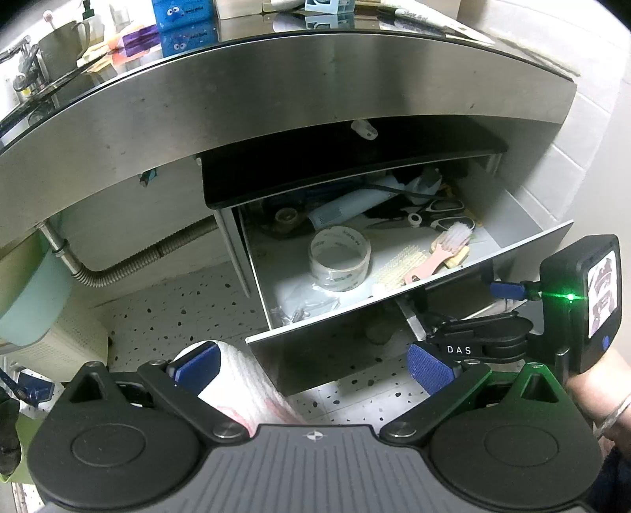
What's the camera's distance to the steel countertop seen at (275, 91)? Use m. Around 0.160 meters.
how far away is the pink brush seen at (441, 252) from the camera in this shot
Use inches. Approximately 15.8 inches.
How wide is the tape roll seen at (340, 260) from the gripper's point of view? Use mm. I'd say 80 millimeters.
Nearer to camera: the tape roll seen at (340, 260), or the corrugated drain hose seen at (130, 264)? The tape roll is nearer the lens.
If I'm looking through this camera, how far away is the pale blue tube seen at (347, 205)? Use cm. 41.8 centimeters, roughly.
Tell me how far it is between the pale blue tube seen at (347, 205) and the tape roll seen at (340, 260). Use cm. I'd say 8.9 centimeters.
